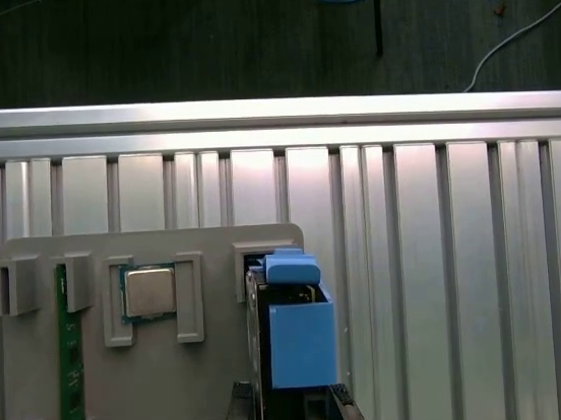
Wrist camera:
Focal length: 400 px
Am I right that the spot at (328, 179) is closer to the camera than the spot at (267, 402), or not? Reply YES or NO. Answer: NO
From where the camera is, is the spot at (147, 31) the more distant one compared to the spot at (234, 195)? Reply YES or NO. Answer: YES
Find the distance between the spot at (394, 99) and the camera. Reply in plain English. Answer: Approximately 301 millimetres.
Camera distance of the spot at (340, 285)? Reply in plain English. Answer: Looks like 288 millimetres.
